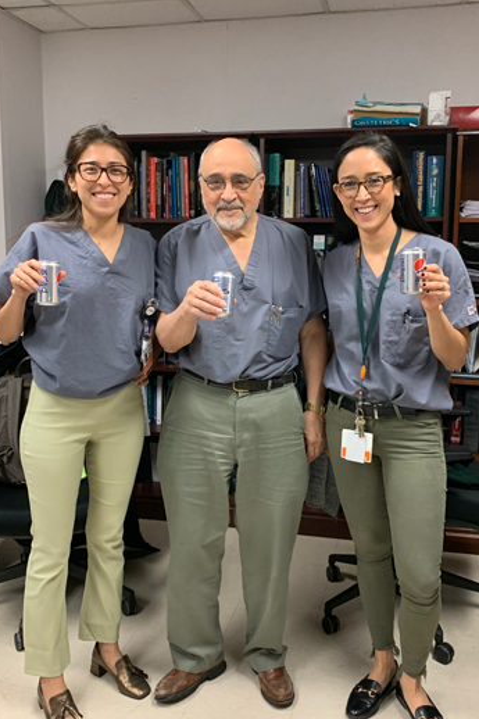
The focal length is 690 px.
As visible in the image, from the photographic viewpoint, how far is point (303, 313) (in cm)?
194

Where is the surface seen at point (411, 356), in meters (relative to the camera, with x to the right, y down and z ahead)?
(0.44, -0.01, 1.77)

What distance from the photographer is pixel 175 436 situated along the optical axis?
1.95 m

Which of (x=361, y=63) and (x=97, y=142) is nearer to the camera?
(x=97, y=142)

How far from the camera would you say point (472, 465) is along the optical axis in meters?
2.75

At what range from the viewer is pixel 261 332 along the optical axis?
1.86m

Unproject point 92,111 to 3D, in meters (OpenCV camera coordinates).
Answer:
(-0.78, -1.32, 3.67)

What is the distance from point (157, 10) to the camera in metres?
3.28

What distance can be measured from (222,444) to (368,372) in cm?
44

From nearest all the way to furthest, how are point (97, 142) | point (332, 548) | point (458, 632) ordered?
point (97, 142) < point (458, 632) < point (332, 548)

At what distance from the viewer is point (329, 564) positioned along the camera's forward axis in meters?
2.77

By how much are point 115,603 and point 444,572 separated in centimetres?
128

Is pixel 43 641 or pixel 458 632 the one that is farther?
pixel 458 632

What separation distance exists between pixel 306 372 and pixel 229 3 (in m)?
2.03

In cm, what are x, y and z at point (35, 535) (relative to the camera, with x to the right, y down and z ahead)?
(-55, 47, 185)

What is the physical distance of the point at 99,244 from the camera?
5.99 ft

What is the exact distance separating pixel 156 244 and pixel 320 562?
164cm

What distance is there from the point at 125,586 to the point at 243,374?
121 cm

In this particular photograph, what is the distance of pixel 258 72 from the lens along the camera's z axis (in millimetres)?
3442

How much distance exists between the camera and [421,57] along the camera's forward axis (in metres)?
3.26

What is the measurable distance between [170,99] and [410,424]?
247 cm

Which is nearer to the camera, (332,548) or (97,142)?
(97,142)

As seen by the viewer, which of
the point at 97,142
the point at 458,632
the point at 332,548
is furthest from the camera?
the point at 332,548
